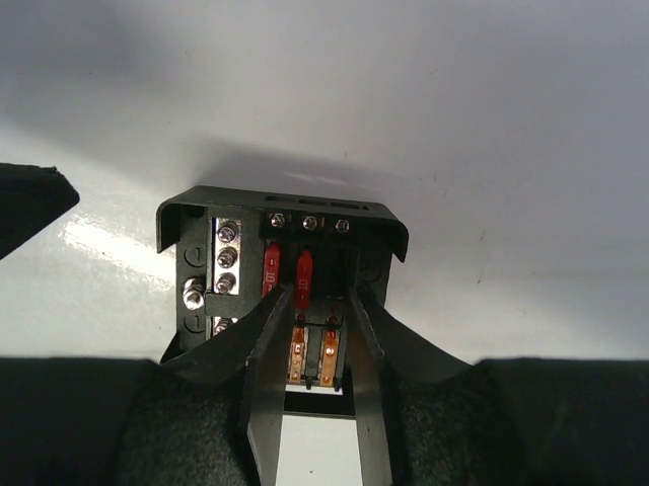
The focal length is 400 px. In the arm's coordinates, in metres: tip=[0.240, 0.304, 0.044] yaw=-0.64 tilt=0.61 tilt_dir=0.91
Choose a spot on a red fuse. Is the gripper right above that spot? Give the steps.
Red fuse: pixel (305, 263)
Where the gripper would land: (312, 292)
Offset right in the image ≈ -0.002 m
Offset up in the image ≈ 0.012 m
Image right, in the arm's axes = (cos(yaw), sin(yaw)) = (cos(-0.64), sin(-0.64)) = (0.802, -0.597)
Image up, in the arm's axes = (-sin(yaw), cos(yaw)) = (0.597, 0.802)
Move = offset right × image right + offset up × image up = -0.002 × (0.802, -0.597) + 0.012 × (0.597, 0.802) = (0.006, 0.011) m
Goal = tip + move = (0.240, 0.304) + (0.006, 0.011) = (0.246, 0.315) m
Length of the move = √(0.006² + 0.011²) = 0.013 m
Lined up (within 0.02 m)? 0.013 < 0.02, so yes
